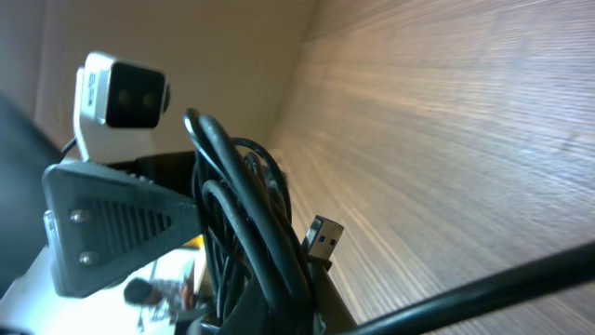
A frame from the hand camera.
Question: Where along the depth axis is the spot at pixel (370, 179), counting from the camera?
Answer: About 37.4 cm

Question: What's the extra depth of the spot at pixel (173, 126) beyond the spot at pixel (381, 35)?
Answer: About 40.3 cm

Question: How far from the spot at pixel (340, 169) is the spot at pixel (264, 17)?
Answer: About 53.6 cm

